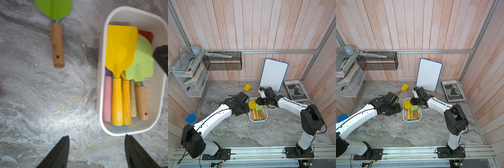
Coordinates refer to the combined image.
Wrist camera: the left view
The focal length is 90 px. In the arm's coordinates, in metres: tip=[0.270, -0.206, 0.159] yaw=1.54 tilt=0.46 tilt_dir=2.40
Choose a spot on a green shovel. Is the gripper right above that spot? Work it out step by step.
Green shovel: at (57, 43)
Spot straight below the gripper: (78, 99)
Error right in the image ~ -0.042 m
Error up in the image ~ 0.114 m
Image right, in the arm's axes = (cos(yaw), sin(yaw)) = (cos(1.54), sin(1.54)) = (0.031, 1.000)
Image up, in the arm's axes = (-sin(yaw), cos(yaw)) = (-1.000, 0.031)
Move = error right * image right + error up * image up = -0.042 * (0.031, 1.000) + 0.114 * (-1.000, 0.031) = (-0.115, -0.038) m
Goal = tip + move = (0.270, -0.206) + (-0.115, -0.038) = (0.155, -0.244) m
Distance to move = sqrt((-0.115)**2 + (-0.038)**2) = 0.121 m
Lined up (within 0.02 m)? 0.121 >= 0.02, so no
